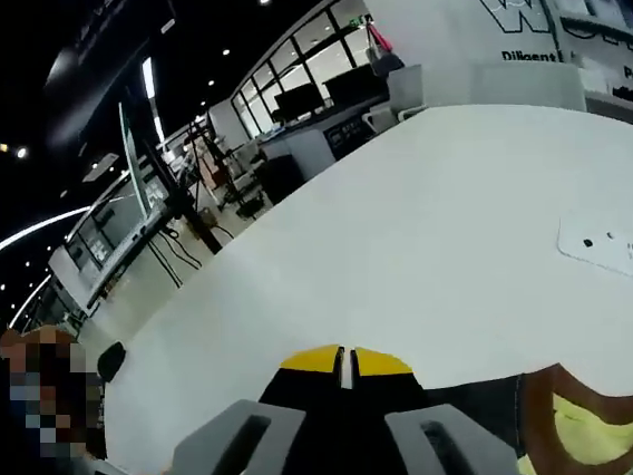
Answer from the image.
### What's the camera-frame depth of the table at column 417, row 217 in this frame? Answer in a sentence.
Measured from the camera, the table at column 417, row 217 is 23.6 centimetres away.

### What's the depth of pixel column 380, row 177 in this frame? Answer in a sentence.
Measured from the camera, pixel column 380, row 177 is 36.0 centimetres away.

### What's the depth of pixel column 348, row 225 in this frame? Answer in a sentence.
Measured from the camera, pixel column 348, row 225 is 28.8 centimetres away.

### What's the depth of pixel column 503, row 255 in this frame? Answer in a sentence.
Measured from the camera, pixel column 503, row 255 is 14.6 centimetres away.

